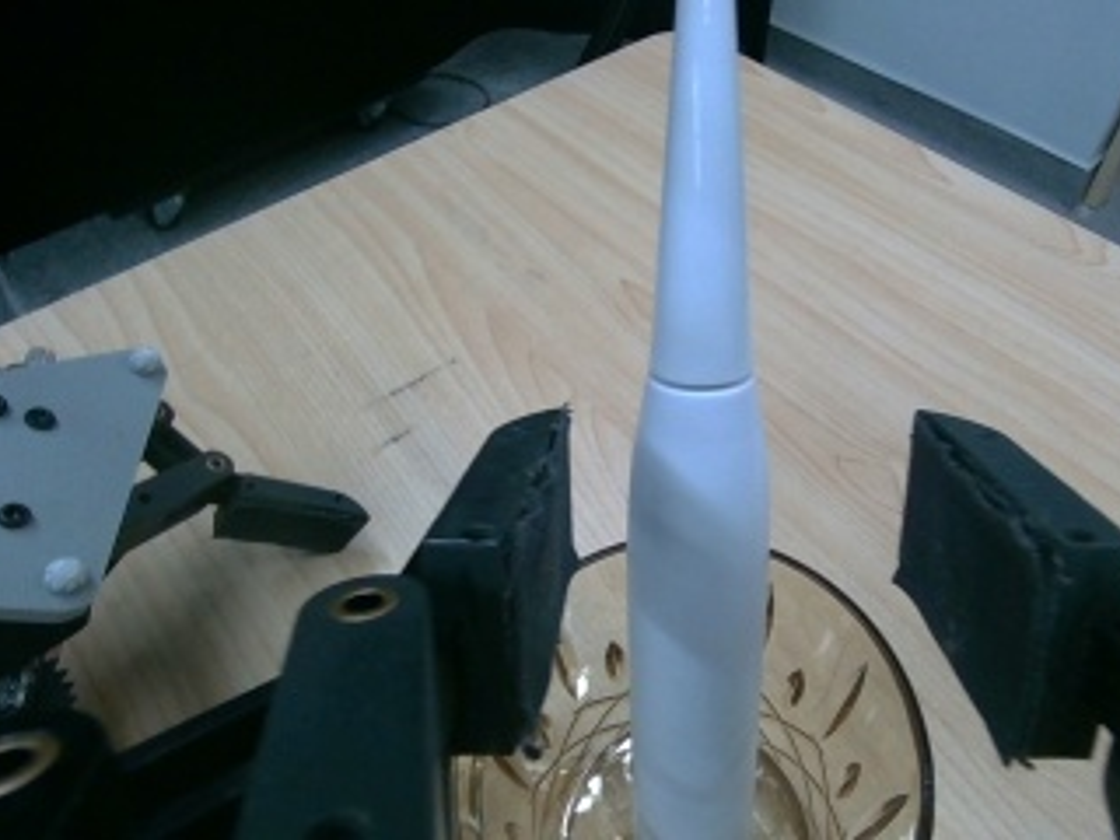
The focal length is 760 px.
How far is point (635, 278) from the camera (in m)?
0.334
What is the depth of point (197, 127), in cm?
120.9
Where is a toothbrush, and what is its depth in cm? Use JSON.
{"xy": [698, 481], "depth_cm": 9.4}
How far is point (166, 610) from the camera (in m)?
0.240
